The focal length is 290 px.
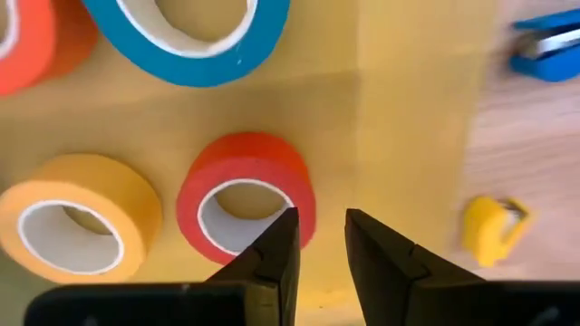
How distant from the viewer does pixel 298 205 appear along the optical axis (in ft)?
0.423

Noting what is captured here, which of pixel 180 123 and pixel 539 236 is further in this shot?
pixel 539 236

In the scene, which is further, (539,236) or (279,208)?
(539,236)

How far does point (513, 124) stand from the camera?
143mm

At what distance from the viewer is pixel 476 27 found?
12.0 cm

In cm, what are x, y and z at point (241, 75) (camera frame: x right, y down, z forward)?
(-1.7, -3.1, 10.0)

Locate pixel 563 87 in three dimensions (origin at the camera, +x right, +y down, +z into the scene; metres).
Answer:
(0.125, -0.036, 0.134)

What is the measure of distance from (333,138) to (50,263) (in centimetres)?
14.7

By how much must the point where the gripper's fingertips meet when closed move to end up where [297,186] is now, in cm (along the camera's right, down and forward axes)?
(-0.8, -1.0, 1.7)

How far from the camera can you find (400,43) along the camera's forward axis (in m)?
0.123

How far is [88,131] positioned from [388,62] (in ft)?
0.456

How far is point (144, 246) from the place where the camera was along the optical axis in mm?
138

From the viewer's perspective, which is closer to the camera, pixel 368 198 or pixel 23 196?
pixel 23 196

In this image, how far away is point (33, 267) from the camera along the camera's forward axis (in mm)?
138

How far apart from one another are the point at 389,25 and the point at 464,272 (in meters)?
0.098

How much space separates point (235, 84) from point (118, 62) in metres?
0.049

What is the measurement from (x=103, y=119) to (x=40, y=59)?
1.55 inches

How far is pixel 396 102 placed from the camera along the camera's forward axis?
0.136 meters

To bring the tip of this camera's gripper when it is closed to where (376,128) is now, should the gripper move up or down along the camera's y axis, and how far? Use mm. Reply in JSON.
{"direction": "up", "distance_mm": 38}

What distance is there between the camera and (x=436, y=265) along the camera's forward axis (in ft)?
0.207

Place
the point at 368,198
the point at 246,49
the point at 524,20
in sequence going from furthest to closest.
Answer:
the point at 368,198
the point at 524,20
the point at 246,49

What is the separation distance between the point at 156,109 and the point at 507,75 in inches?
6.25

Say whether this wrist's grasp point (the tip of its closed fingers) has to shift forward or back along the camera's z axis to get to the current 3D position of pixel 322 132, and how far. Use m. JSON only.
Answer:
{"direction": "forward", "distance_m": 0.033}

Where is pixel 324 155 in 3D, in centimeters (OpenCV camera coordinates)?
(1.6, -0.5, 14.8)

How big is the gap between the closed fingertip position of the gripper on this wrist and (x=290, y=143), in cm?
4.7

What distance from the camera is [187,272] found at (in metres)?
0.180

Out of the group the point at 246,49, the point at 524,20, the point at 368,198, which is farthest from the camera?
the point at 368,198
